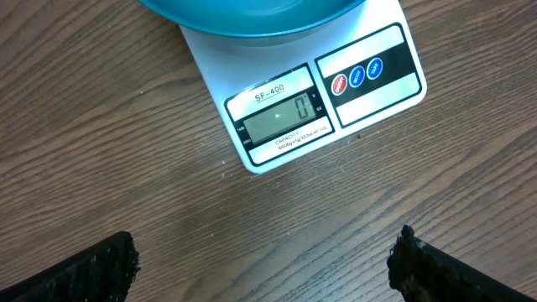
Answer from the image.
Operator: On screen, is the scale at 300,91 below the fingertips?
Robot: No.
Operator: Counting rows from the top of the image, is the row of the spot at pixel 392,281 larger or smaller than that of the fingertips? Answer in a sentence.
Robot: The row number is larger for the spot at pixel 392,281.
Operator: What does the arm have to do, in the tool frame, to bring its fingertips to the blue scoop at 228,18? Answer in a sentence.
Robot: Shift 0.027 meters to the left, 0.072 meters up and 0.134 meters forward.
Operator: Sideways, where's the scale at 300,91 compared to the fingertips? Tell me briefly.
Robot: Maybe 0.024 meters to the right.
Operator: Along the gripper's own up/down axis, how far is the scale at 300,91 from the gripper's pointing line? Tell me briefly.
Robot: 0.023 meters up.
